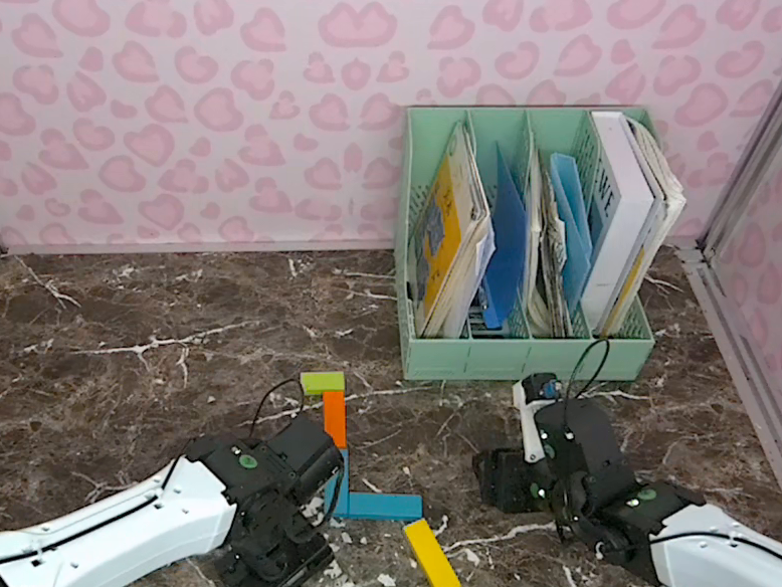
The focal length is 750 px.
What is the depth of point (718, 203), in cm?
120.5
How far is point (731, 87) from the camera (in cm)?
105.3
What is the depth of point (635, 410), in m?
1.035
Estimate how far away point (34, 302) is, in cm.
117.4
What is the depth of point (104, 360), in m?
1.097
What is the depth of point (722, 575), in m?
0.557
